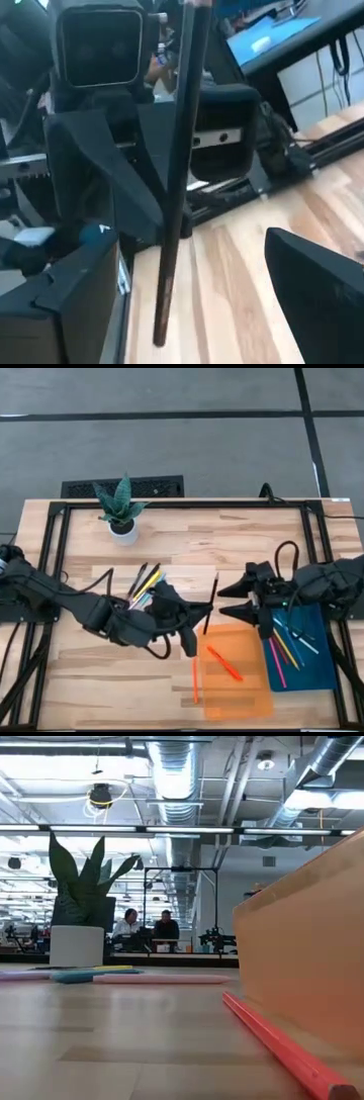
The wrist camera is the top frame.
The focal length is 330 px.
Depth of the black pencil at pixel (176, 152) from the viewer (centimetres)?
About 11.2 centimetres
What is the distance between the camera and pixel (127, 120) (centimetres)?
About 18.8 centimetres
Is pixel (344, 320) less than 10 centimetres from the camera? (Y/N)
Y
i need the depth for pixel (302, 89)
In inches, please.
About 115.4 inches
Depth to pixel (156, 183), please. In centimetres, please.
About 14.6 centimetres
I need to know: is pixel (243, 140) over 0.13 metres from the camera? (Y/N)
Y
